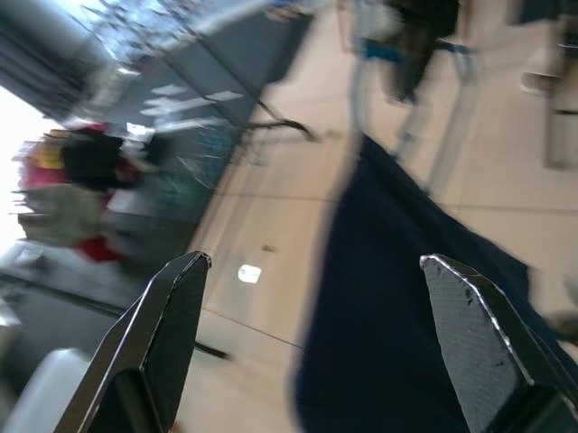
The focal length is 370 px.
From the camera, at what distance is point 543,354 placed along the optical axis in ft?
0.219

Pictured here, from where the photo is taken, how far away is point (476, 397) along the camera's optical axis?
0.079 metres

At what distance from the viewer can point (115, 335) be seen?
71mm

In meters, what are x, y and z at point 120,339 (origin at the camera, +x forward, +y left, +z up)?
(0.070, 0.033, -0.024)

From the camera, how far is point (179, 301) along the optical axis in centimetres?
8.2

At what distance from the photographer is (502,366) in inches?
2.72

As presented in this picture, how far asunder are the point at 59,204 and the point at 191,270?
1.062 m

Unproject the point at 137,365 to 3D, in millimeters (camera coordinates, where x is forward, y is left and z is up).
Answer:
(65, 27, -27)

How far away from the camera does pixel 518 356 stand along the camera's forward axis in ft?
0.219

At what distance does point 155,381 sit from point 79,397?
13mm

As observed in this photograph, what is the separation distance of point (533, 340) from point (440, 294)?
0.030 m

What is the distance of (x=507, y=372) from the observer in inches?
2.67

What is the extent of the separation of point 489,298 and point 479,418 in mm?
28

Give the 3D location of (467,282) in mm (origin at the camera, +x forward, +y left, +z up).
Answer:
(86, -41, -16)

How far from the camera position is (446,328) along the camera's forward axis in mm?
94

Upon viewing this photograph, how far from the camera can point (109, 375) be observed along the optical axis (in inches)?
2.51
